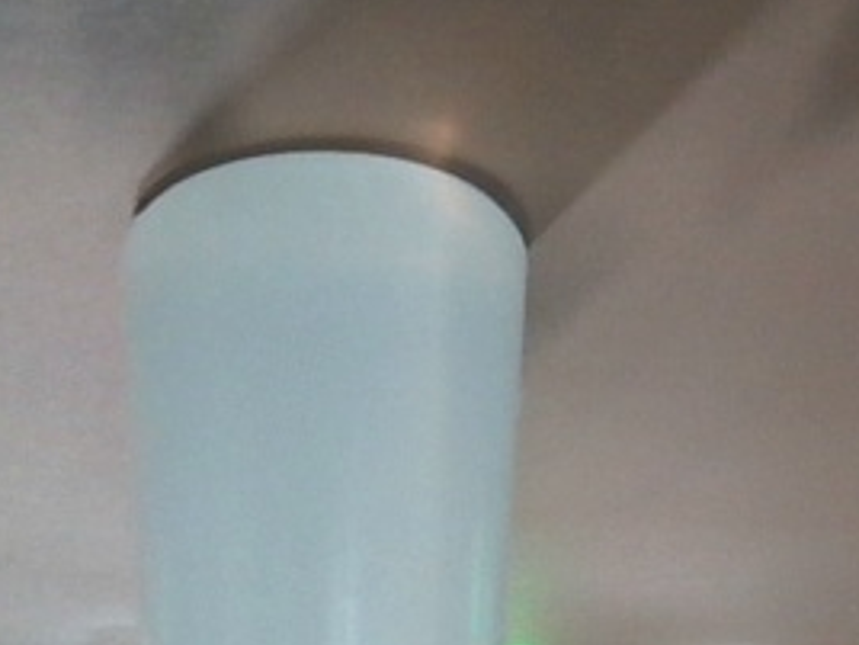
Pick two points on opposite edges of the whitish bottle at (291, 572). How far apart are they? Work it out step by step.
Physical size ≈ 5.8 cm
Opposite edges: (142, 572), (504, 572)
Size in pixels = 504 − 142 = 362 px
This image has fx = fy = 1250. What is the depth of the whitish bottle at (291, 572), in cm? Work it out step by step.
Distance from the camera = focal length × physical size / size in pixels = 1250 × 5.8 / 362 = 20.0 cm
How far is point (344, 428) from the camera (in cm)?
19.3
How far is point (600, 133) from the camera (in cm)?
19.8
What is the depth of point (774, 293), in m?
0.259
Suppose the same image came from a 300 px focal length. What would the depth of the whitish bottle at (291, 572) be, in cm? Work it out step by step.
Distance from the camera = focal length × physical size / size in pixels = 300 × 5.8 / 362 = 4.8 cm
